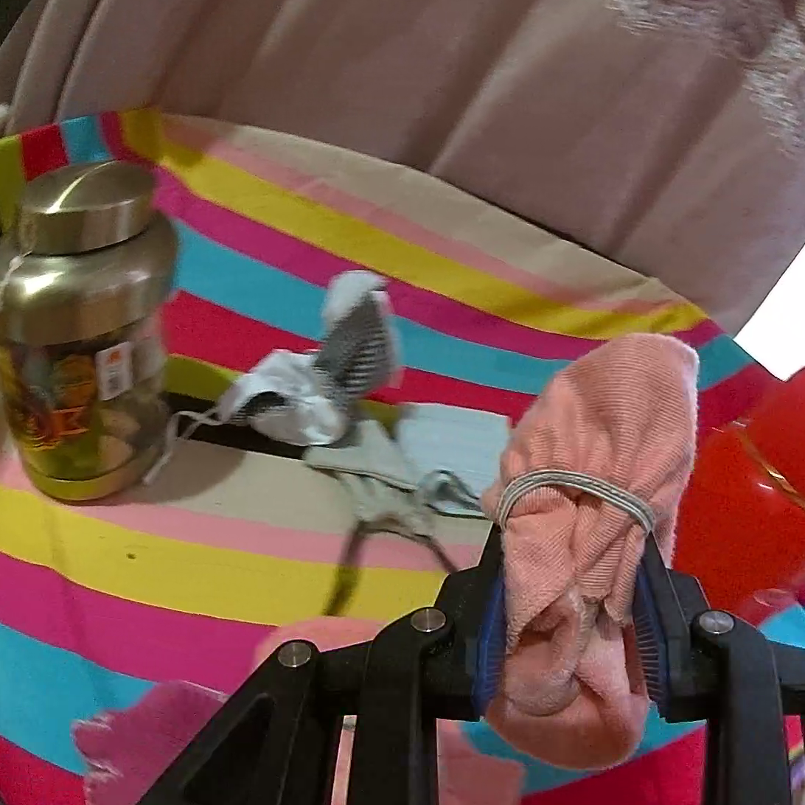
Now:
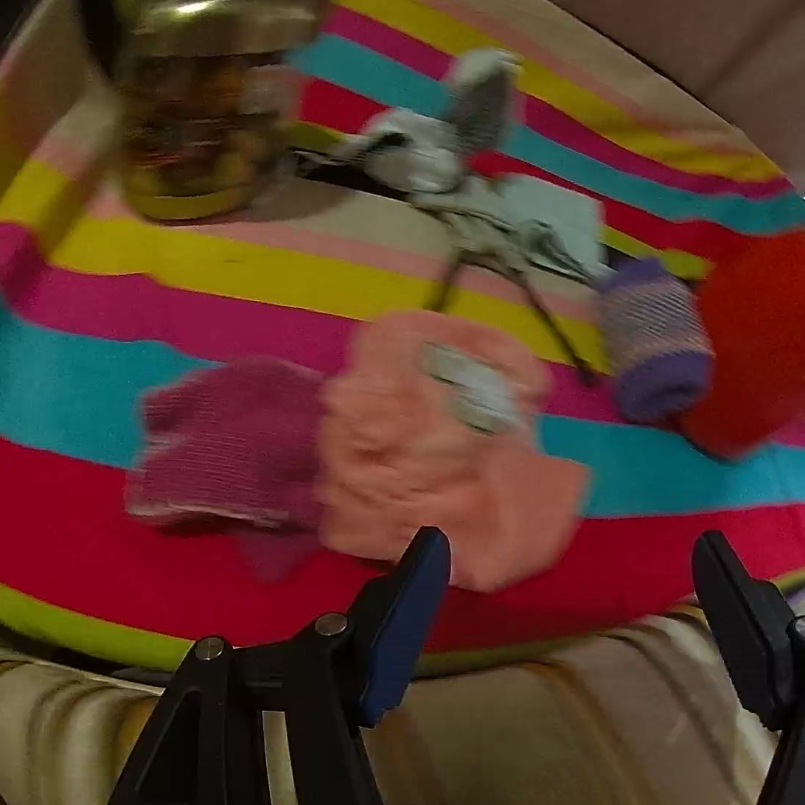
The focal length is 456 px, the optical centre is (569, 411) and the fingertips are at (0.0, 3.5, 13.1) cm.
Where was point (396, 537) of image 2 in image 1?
out of view
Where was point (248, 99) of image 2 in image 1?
[105, 385]
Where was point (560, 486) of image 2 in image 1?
[500, 792]
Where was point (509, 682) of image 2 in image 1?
out of view
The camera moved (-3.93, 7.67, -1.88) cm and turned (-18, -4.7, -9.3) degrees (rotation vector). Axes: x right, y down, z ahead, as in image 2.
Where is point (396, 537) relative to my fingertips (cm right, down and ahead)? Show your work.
In image 1: out of view, so can't triangulate
Depth ≈ 16.6 cm
Right of the camera ≈ -6.8 cm
Down from the camera ≈ 5.0 cm
Offset = (right, down, depth) - fingertips = (-6.8, 5.0, 16.6) - (0.0, 3.5, 13.1) = (-6.8, 1.5, 3.5) cm
Is that point where the fingertips would close? no
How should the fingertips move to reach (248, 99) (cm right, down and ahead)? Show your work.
In image 1: (105, 385)
Lens distortion: too large to triangulate
Depth ≈ 15.5 cm
Right of the camera ≈ -17.4 cm
Down from the camera ≈ -17.0 cm
Offset = (right, down, depth) - fingertips = (-17.4, -17.0, 15.5) - (0.0, 3.5, 13.1) = (-17.4, -20.5, 2.4) cm
Is that point where the fingertips would close? no
